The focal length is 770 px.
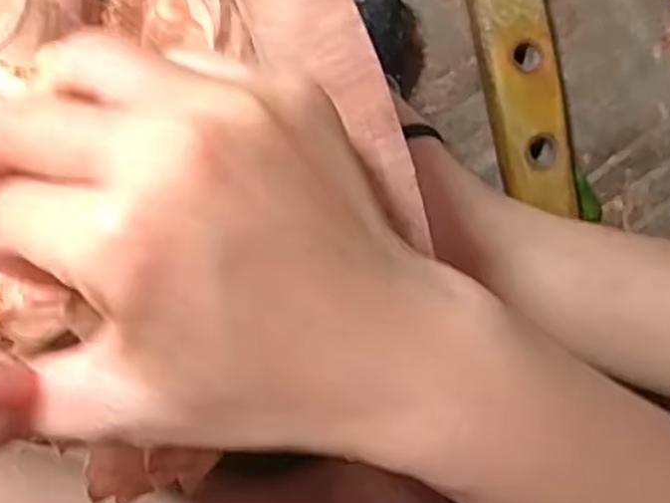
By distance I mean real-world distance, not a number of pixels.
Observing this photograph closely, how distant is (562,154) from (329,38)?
0.293m

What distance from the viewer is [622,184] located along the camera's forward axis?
0.502 metres

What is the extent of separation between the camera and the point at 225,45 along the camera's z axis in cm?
22.0

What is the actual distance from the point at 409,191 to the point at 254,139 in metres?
0.072

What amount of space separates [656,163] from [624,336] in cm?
18.4

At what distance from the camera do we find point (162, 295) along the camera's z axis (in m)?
0.151

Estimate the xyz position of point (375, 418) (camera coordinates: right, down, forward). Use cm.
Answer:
(0.8, 3.7, 17.7)

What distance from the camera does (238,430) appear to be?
17.3 cm

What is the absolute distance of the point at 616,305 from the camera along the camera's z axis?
0.362 m

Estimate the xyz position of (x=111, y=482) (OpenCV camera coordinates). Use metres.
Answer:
(-0.076, 0.077, 0.260)

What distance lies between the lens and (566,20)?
49.6cm

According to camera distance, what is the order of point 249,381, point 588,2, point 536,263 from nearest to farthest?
point 249,381
point 536,263
point 588,2

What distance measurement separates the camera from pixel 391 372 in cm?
17.6

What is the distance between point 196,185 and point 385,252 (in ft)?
0.169

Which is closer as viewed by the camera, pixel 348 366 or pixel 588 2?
pixel 348 366

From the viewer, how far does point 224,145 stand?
15.5cm

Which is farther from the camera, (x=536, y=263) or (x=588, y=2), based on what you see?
(x=588, y=2)

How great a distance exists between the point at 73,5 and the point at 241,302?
0.146 meters

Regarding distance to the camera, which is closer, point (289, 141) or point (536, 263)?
point (289, 141)

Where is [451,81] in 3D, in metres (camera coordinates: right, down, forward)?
(0.072, -0.108, 0.482)

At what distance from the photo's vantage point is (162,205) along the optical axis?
14.8 cm

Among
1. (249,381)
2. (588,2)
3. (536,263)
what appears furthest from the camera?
(588,2)

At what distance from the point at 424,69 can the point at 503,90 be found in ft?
0.167
